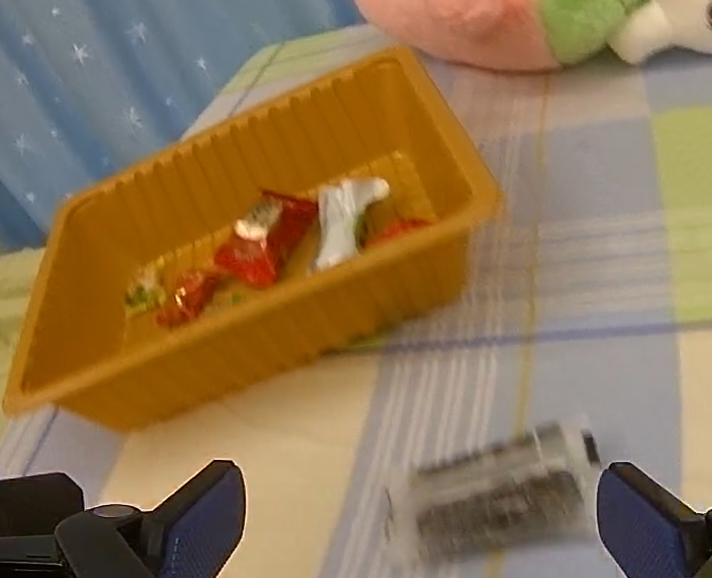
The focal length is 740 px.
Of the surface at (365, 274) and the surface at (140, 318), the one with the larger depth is the surface at (140, 318).
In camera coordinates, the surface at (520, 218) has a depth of 16.5 in.
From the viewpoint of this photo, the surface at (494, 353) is 14.1 in away.
